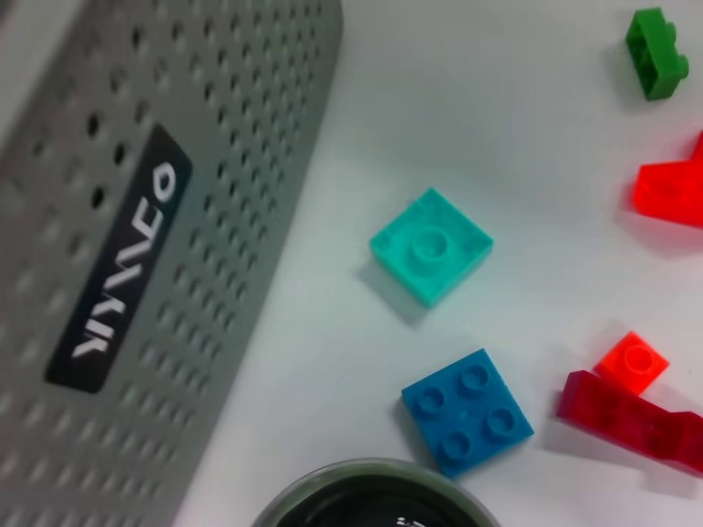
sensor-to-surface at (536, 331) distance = 0.232 m
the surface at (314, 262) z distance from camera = 0.251 m
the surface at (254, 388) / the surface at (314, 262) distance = 0.051 m
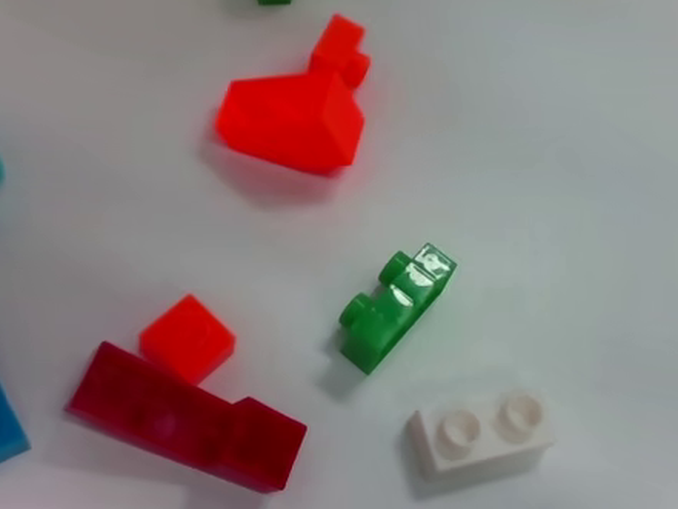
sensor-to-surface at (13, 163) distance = 0.235 m
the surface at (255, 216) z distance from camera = 0.241 m
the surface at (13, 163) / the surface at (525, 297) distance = 0.133 m
